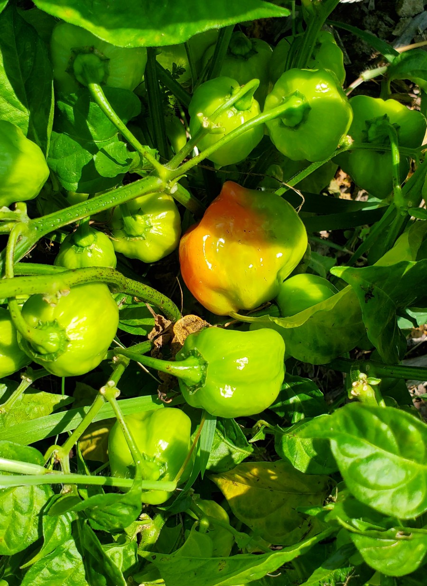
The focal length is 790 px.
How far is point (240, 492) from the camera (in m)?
0.31
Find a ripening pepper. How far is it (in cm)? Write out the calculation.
Location: (241, 249)
Endpoints: (197, 299), (285, 201)
Apparent size = √((285 − 197)² + (299 − 201)²) = 132 px
True size ≈ 5.0 cm
Distance = focal length × true size / apparent size = 790 × 5.0 / 132 = 29.9 cm
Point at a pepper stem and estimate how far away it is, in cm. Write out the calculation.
Location: (175, 369)
Endpoints: (114, 352), (203, 374)
Apparent size = √((203 − 114)² + (374 − 352)²) = 92 px
True size ≈ 3.0 cm
Distance = focal length × true size / apparent size = 790 × 3.0 / 92 = 25.8 cm
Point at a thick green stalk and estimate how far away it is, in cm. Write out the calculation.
Location: (122, 126)
Endpoints: (88, 84), (162, 176)
Apparent size = √((162 − 88)² + (176 − 84)²) = 118 px
True size ≈ 3.6 cm
Distance = focal length × true size / apparent size = 790 × 3.6 / 118 = 24.1 cm
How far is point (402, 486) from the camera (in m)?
0.22
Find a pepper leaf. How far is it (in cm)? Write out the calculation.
Location: (273, 499)
Endpoints: (210, 477), (318, 523)
Apparent size = √((318 − 210)² + (523 − 477)²) = 117 px
True size ≈ 4.6 cm
Distance = focal length × true size / apparent size = 790 × 4.6 / 117 = 31.1 cm
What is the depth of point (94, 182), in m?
0.28
